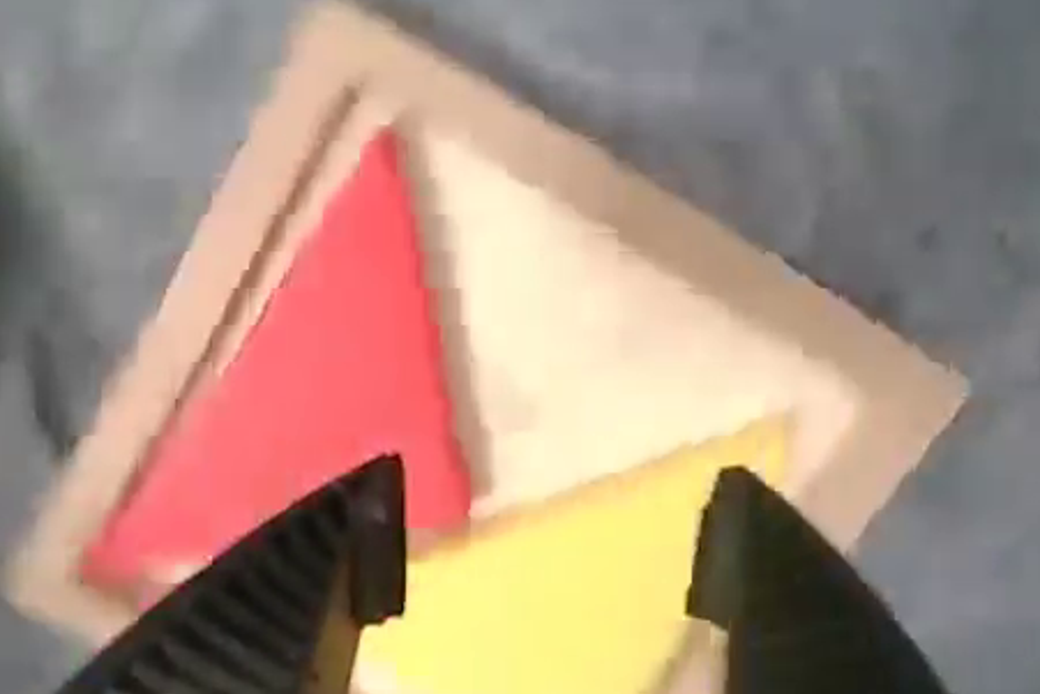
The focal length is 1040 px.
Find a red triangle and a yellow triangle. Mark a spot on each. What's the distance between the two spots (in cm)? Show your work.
Red triangle: at (335, 381), depth ≈ 17.3 cm
Yellow triangle: at (540, 630), depth ≈ 18.9 cm
Offset in the image plane ≈ 5.8 cm
Depth offset = 18.9 - 17.3 = 1.6 cm
Total distance = √(offset in the image plane² + depth offset²) = √(5.8² + 1.6²) = 6.0 cm
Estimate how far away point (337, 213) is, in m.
0.166
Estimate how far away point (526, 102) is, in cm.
16.9
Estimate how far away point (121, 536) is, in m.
0.182
